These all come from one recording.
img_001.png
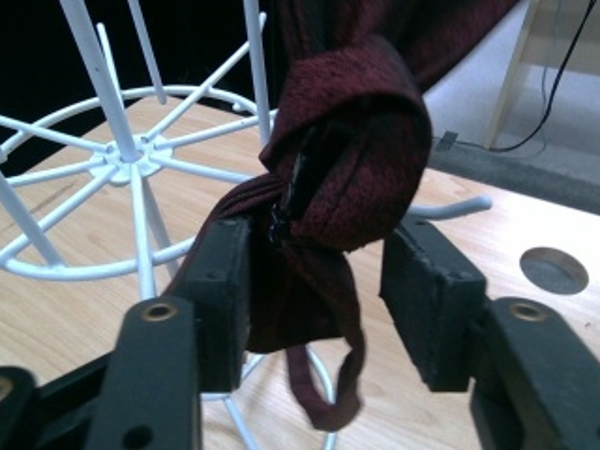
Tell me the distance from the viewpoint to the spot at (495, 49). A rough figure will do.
2.1 m
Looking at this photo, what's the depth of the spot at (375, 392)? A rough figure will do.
0.3 m
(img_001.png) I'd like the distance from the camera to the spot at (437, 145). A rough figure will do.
1.6 m
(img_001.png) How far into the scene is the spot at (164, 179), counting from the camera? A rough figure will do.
0.5 m
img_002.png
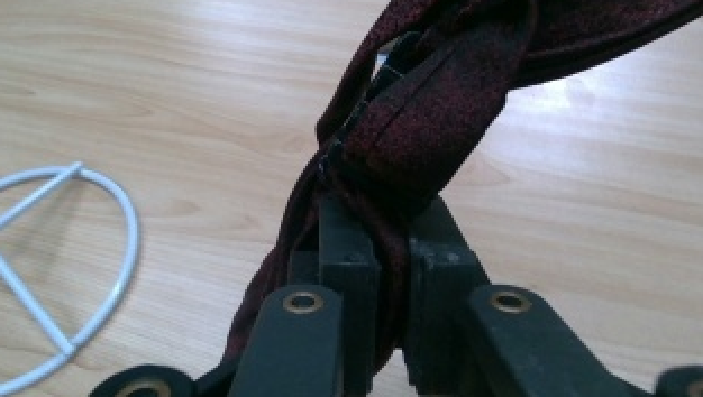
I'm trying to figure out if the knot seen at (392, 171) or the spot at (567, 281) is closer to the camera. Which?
the knot seen at (392, 171)
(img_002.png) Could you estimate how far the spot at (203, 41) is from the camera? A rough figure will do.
0.4 m
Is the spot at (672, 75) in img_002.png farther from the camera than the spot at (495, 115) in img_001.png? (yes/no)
no
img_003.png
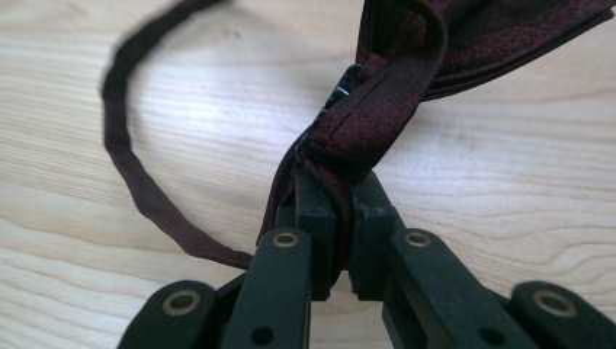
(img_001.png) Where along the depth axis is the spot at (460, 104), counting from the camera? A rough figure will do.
1.8 m
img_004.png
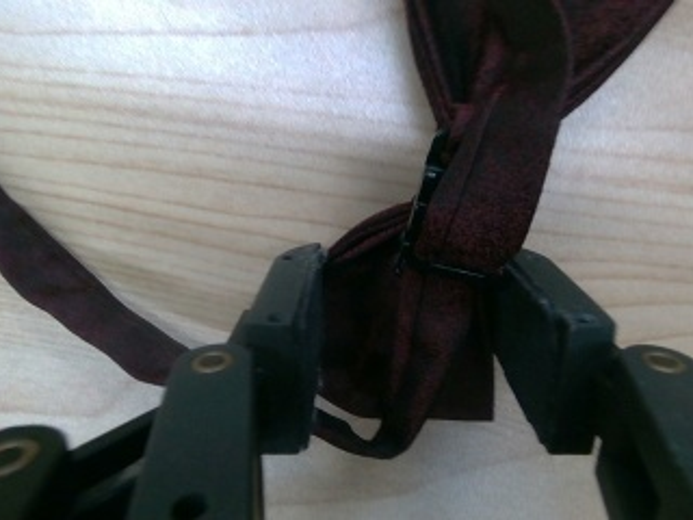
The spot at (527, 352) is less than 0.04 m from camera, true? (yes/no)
no
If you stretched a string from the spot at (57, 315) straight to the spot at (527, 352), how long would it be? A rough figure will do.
0.1 m
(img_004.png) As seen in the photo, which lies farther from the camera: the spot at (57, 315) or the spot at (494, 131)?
the spot at (57, 315)
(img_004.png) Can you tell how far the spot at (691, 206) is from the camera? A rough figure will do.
0.1 m
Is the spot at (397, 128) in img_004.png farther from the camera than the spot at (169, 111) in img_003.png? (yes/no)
no
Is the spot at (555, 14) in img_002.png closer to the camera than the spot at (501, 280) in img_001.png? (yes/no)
yes
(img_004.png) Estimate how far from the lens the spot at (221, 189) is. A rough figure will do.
0.1 m
